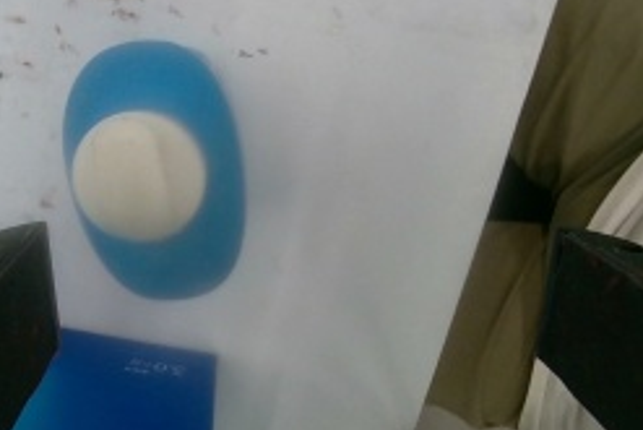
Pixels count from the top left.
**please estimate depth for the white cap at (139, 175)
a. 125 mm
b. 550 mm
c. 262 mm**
a

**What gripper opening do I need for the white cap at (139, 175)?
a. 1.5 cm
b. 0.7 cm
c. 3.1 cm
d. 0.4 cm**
c

